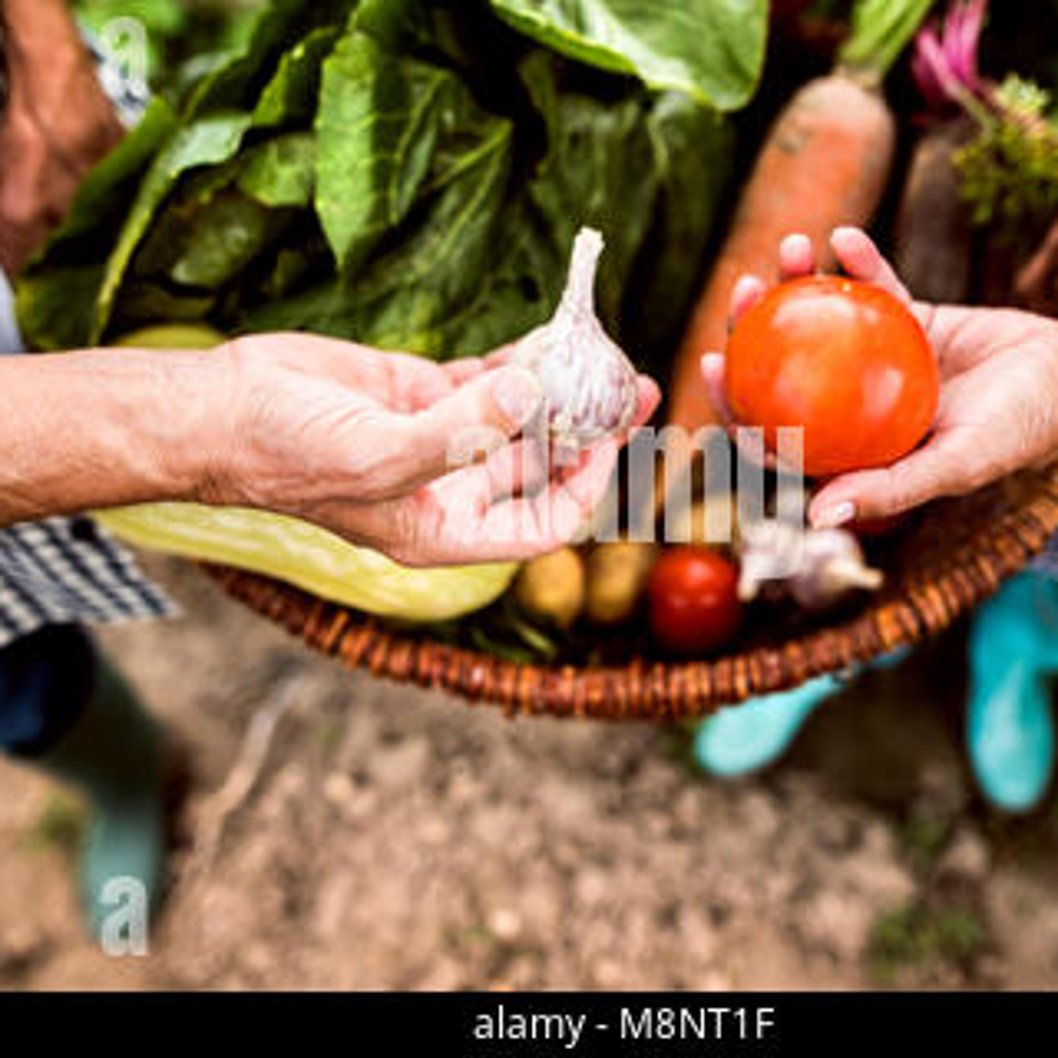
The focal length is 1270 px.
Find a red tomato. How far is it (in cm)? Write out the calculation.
Pixel: (834, 371)
Endpoints: (735, 325), (934, 418)
Span in the image = sqrt((934 - 735)^2 + (418 - 325)^2) = 220 px
True span ≈ 9.0 cm
Depth = focal length * true span / span in the image = 1270 * 9.0 / 220 = 52.0 cm
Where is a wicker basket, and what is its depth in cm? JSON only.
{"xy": [695, 689], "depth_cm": 58.9}
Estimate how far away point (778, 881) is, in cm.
84.6
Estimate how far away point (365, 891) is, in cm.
84.2
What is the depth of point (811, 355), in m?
0.523
